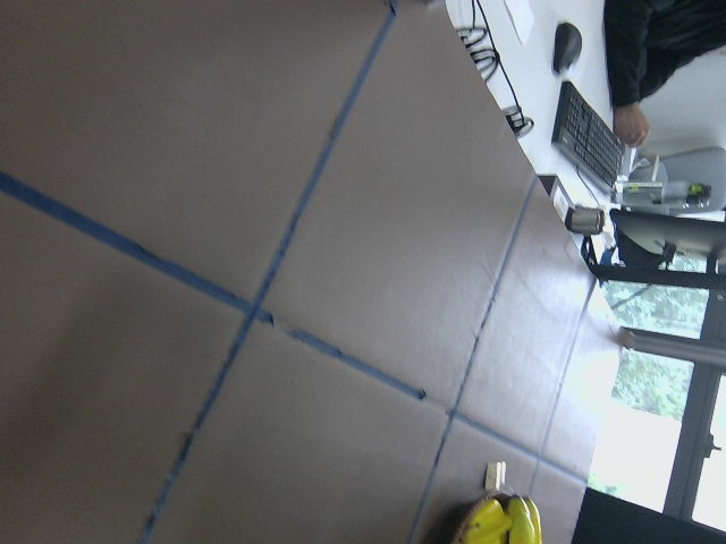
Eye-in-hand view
Tell me if pixel column 522, row 392 is farther away than pixel column 699, row 362. (Y/N) Answer: N
Distance between pixel column 94, row 371 and pixel column 522, row 392 please
In centimetres, please. Round it. Digits only. Answer: 73
Compute the depth of pixel column 165, row 234 in camera coordinates. In centimetres, please. Round it. Digits only. Answer: 36
What's the depth to pixel column 323, row 277, in centimetres? Round it. Digits only. Answer: 49
How far away from the viewer does pixel column 94, row 371 sit, in centimetres? Round it. Digits only. Answer: 34
Estimate how far from the lens pixel column 280, row 88 is. In centimetres, please. Round it. Digits only. Answer: 43
Distance of pixel column 349, row 128 from the lens, in centimetres? Round it. Digits only. Answer: 49
